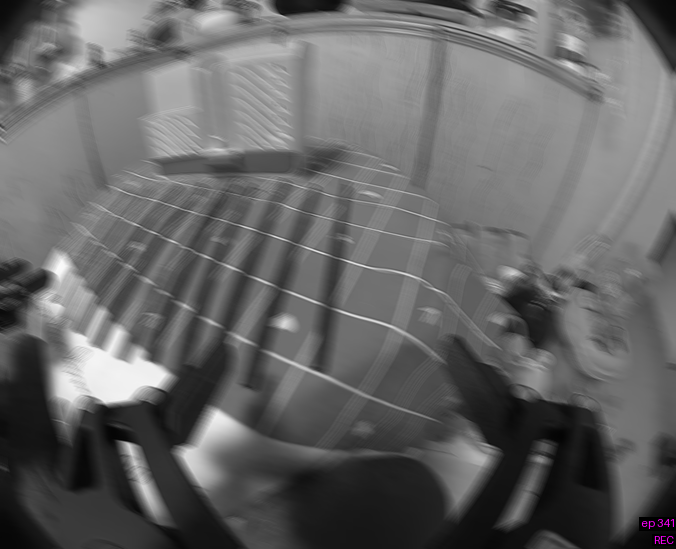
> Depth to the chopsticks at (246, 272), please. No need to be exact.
The depth is 20 cm.
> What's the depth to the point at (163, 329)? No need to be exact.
Looks like 16 cm.
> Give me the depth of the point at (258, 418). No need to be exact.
Looks like 12 cm.
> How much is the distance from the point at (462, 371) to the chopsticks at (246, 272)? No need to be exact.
Around 17 cm.
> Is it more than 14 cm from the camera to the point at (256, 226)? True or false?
true
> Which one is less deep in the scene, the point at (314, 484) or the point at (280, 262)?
The point at (314, 484) sits closer.
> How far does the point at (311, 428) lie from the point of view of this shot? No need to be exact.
13 cm or so.
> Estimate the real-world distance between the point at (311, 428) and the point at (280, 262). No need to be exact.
About 13 cm.
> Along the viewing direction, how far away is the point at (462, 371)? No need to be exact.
The depth is 9 cm.
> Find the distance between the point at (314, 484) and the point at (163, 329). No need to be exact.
About 15 cm, straight-line.
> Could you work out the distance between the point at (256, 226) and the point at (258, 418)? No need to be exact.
Just about 18 cm.
